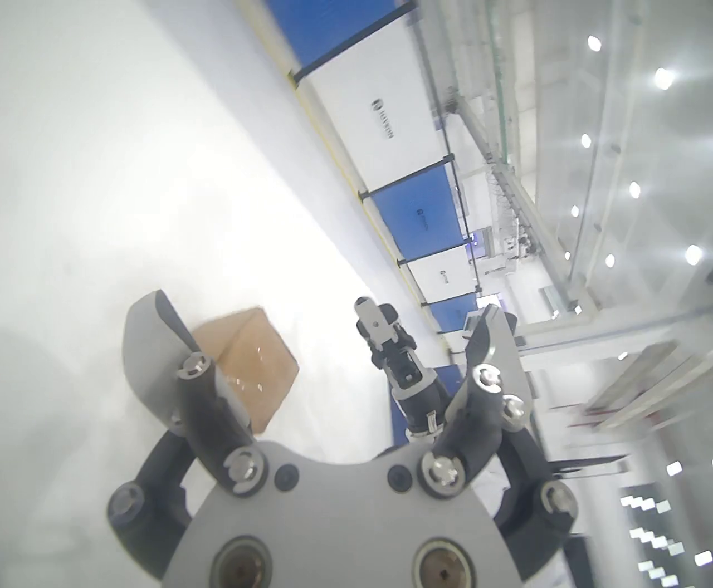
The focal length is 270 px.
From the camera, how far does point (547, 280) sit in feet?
19.368

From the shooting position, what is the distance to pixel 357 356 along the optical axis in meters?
0.612

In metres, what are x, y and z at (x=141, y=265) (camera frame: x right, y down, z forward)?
(-0.188, -0.026, 0.238)

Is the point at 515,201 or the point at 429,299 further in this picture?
the point at 515,201

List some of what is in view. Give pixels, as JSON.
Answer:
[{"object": "carton", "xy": [255, 362]}]

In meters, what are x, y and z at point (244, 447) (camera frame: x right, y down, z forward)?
(-0.024, 0.036, 0.062)

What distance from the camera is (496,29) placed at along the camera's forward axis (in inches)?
154.18

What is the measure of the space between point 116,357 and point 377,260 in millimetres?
3344

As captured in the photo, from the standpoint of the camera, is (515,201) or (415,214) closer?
(415,214)

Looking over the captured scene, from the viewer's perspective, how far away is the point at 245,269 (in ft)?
1.183

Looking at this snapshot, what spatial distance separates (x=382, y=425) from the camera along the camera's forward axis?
63.9 cm

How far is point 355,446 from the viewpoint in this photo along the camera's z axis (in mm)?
495

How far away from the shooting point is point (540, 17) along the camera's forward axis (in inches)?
142.40

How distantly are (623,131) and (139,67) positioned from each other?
5535 millimetres

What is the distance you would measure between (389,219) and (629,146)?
143.79 inches

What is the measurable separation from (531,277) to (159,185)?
7.383 metres

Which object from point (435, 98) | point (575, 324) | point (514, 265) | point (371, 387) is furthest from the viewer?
point (514, 265)

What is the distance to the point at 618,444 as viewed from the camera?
17.196 feet
